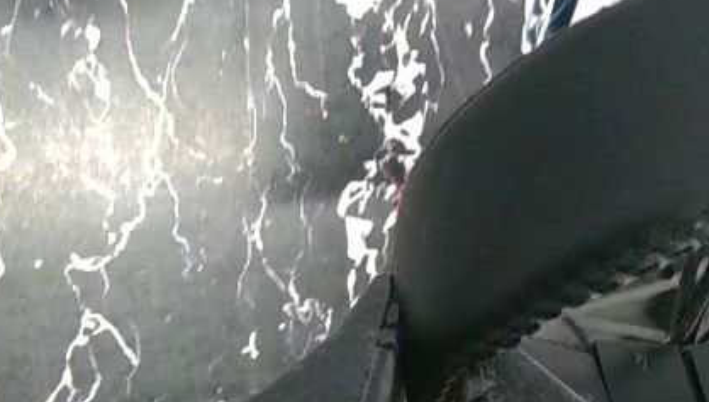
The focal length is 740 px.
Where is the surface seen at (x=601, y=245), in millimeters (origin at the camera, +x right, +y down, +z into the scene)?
(27, 5, 77)

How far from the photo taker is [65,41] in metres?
0.314

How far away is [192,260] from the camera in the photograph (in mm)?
379

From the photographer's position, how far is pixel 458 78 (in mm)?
439

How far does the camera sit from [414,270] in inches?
4.02

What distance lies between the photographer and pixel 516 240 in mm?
86

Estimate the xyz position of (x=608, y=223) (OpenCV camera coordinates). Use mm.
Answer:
(28, 2, 77)

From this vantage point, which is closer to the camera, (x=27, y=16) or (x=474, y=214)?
(x=474, y=214)

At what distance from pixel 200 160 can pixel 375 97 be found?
0.339 ft

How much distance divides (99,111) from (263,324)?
15.0 cm

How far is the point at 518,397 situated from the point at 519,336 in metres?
0.011

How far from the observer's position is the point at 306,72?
1.247ft

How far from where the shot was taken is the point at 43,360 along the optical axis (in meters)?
0.354

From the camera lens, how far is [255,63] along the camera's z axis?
364mm

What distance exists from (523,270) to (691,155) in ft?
0.076

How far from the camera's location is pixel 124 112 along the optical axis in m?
0.337

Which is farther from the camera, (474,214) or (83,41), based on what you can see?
(83,41)

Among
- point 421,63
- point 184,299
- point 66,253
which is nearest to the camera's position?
point 66,253

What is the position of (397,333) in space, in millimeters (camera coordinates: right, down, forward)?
(7, 19, 106)

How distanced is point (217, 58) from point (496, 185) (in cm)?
28.3

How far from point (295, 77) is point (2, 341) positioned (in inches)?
7.09

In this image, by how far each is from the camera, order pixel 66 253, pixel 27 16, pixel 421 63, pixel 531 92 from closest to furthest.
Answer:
pixel 531 92 < pixel 27 16 < pixel 66 253 < pixel 421 63

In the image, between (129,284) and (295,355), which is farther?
(295,355)
